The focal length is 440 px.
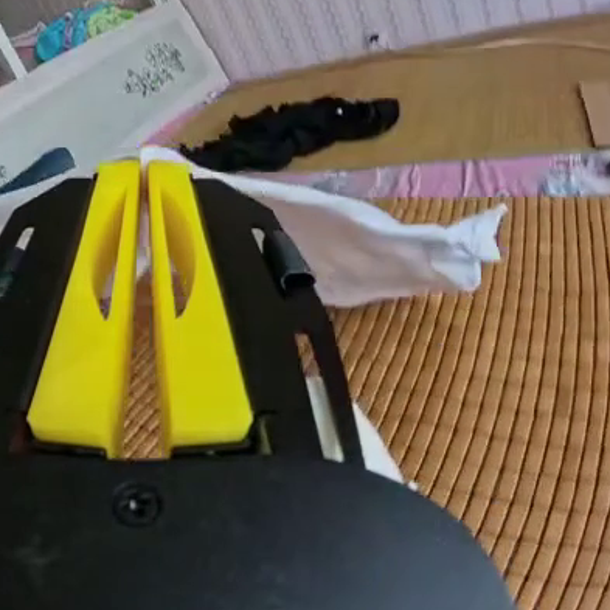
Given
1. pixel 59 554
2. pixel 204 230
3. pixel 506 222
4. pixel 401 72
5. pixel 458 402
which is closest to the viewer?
pixel 59 554

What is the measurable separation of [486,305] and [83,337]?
0.714 metres

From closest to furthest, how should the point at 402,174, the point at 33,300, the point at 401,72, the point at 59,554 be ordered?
the point at 59,554 < the point at 33,300 < the point at 402,174 < the point at 401,72

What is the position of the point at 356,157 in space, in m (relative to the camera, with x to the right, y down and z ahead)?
(0.146, -0.367, 1.117)

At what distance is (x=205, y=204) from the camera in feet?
0.317

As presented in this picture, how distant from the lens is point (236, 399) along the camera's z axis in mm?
70

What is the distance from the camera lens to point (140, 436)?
0.657 metres

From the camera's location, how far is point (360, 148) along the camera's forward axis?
3.737ft

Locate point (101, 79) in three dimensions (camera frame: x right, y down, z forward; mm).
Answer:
(-745, -844, 1368)

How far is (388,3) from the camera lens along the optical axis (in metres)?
1.454

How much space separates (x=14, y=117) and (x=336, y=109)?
106.7 centimetres

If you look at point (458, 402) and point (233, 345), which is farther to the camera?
point (458, 402)

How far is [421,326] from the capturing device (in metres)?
0.718

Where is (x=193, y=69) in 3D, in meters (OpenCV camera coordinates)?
(-0.465, -1.065, 1.745)

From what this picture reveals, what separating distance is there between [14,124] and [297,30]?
1.274 metres

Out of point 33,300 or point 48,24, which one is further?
point 48,24

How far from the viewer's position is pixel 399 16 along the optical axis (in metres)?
1.481

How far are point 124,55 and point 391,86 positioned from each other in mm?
1067

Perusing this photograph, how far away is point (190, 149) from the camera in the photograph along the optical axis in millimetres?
1403

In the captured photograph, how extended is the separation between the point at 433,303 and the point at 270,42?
1.578 m

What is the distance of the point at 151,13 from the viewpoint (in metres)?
1.544

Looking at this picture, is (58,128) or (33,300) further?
(58,128)

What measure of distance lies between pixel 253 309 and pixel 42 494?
4.7 centimetres
